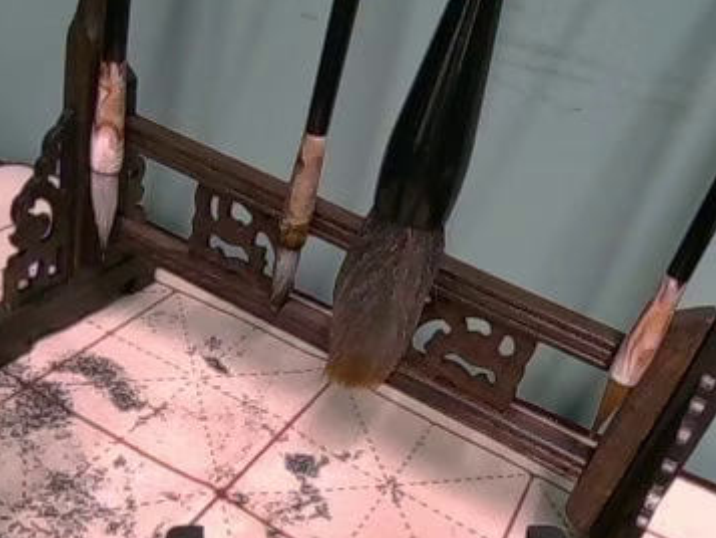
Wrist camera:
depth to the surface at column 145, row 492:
0.287 metres
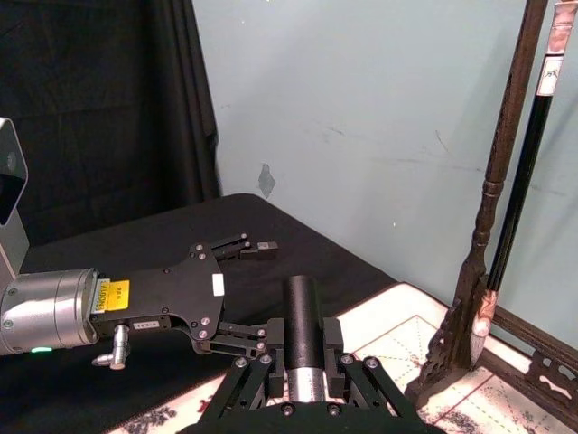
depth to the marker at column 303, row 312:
0.159 metres
